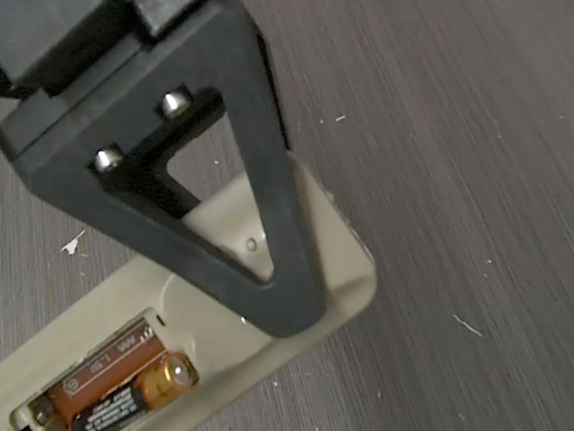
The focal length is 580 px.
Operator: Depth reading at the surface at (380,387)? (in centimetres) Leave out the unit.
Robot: 41.1
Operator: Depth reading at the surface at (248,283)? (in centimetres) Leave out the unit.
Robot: 15.0
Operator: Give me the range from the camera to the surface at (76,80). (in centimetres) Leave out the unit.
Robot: 13.1
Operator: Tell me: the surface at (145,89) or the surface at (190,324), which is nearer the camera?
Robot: surface at (145,89)
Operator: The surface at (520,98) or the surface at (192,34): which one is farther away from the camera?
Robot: surface at (520,98)
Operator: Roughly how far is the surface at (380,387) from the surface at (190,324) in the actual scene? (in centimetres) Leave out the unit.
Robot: 27.6
